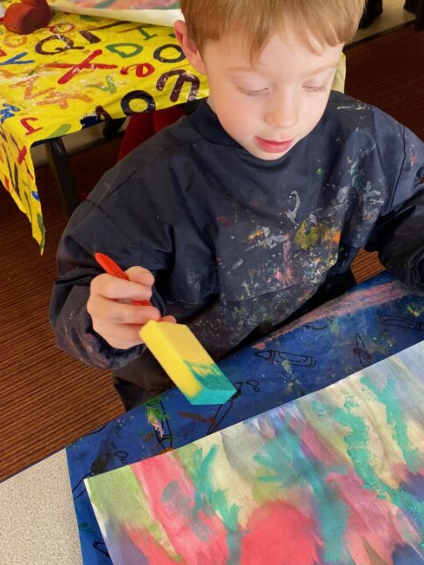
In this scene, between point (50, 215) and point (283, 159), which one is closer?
point (283, 159)

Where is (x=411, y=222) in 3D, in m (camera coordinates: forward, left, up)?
(0.81, -0.25, 0.07)

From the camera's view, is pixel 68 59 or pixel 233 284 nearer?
pixel 233 284

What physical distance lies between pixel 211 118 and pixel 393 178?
24 centimetres

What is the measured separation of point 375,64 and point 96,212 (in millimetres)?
2122

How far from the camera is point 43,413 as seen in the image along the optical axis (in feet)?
5.03

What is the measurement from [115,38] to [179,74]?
19 cm

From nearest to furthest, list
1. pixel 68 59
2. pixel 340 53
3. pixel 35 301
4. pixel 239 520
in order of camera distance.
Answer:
pixel 239 520 < pixel 340 53 < pixel 68 59 < pixel 35 301

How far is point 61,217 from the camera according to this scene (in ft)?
6.72

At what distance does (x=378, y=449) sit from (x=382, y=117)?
0.43 meters

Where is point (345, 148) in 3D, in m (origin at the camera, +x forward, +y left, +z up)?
(0.78, -0.16, 0.16)

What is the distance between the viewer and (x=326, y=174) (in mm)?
796

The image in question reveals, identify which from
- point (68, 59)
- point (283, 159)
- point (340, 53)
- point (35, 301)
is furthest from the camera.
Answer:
point (35, 301)

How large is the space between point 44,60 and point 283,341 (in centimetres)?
79

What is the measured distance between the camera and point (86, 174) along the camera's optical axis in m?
2.18

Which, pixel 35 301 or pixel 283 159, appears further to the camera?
pixel 35 301

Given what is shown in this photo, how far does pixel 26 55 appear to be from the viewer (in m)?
1.24

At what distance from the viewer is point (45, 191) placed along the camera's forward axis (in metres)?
2.13

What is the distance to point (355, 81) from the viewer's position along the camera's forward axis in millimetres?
2471

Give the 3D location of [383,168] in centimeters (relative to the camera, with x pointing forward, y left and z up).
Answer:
(81, -21, 14)

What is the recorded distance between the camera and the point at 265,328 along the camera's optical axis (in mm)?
861

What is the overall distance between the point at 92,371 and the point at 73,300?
980 mm

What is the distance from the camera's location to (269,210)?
763 millimetres
